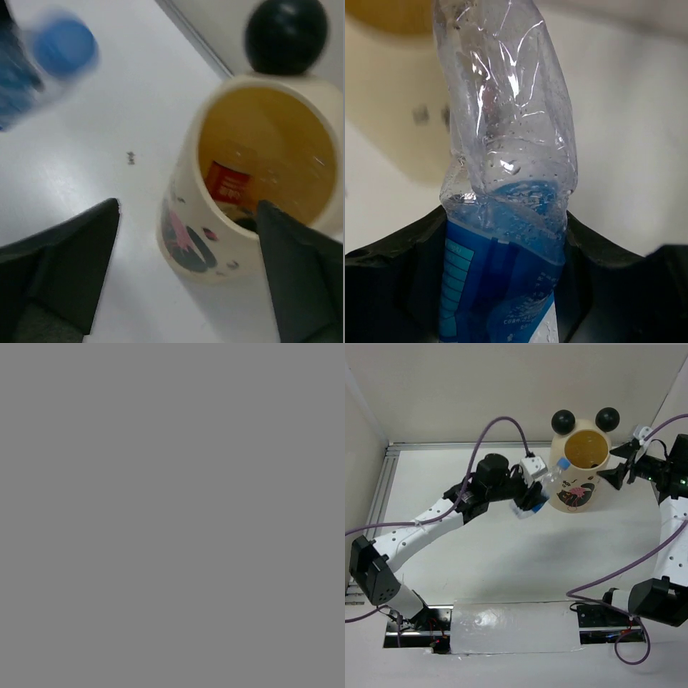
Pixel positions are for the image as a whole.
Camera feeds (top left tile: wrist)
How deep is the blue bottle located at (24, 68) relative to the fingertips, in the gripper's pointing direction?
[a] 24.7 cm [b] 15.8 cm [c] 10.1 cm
c
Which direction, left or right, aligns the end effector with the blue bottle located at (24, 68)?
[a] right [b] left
b
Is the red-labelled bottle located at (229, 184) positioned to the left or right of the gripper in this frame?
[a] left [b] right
b
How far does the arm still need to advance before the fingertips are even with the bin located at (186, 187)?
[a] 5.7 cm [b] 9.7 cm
b
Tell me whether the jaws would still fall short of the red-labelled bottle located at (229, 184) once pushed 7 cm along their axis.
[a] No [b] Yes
b
